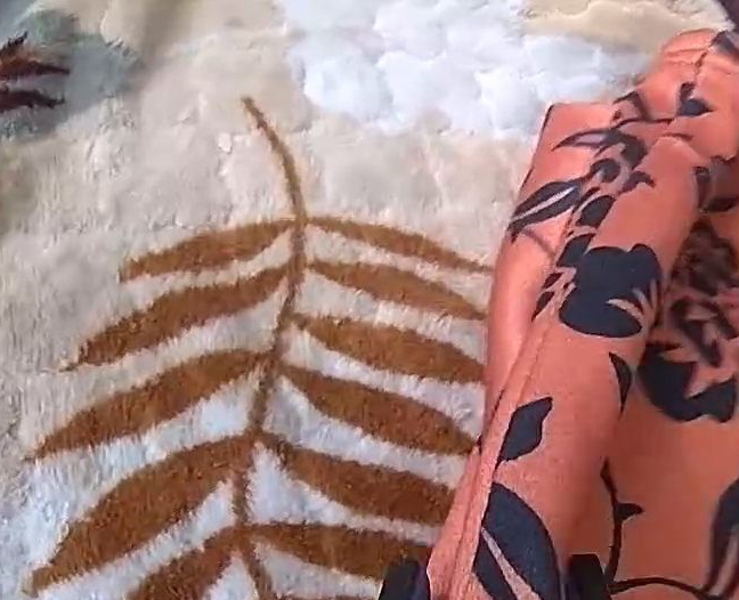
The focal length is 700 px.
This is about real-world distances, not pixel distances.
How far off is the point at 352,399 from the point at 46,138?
98 millimetres

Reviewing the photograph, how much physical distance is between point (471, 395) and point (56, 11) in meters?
0.154

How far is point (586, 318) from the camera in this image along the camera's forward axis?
126mm

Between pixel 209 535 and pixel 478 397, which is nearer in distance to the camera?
pixel 209 535

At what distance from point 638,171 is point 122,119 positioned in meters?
0.127

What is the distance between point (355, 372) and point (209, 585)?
0.187 ft

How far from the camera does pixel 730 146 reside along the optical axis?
6.68 inches

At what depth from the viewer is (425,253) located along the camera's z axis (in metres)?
0.181

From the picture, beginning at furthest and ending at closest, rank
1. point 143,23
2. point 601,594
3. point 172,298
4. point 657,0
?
1. point 657,0
2. point 143,23
3. point 172,298
4. point 601,594

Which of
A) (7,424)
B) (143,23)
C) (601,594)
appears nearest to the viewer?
(601,594)

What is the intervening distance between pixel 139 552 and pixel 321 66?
0.463 feet

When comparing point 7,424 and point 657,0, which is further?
point 657,0

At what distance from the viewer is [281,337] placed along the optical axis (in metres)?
0.155

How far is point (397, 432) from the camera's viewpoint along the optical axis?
15.3 cm

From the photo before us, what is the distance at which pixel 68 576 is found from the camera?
0.116 m

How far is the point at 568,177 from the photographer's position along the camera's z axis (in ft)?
0.579

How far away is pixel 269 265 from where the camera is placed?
0.164 m

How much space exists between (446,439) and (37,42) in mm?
148

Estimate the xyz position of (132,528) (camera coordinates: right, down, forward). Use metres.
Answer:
(-0.046, 0.041, 0.124)

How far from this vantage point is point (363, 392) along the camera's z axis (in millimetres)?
155

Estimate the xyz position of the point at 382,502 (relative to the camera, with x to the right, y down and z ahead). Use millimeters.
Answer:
(2, 42, 144)

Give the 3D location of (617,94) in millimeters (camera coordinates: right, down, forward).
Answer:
(85, -75, 232)

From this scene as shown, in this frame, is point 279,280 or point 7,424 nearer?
point 7,424
